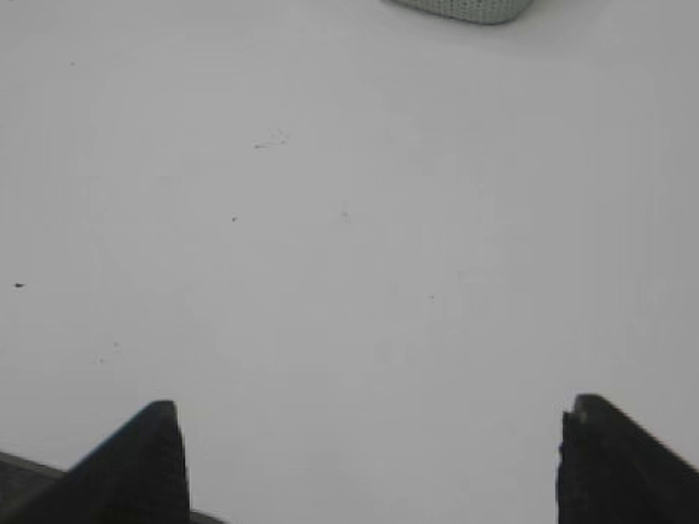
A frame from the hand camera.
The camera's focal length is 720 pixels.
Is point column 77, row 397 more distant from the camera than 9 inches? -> Yes
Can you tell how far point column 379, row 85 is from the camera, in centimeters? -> 51.9 centimeters
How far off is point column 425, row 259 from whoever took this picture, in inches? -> 16.6 inches
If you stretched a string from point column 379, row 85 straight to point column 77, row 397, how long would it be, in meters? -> 0.289 meters
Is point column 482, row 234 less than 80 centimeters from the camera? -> Yes
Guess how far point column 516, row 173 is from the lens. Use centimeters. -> 46.2 centimeters
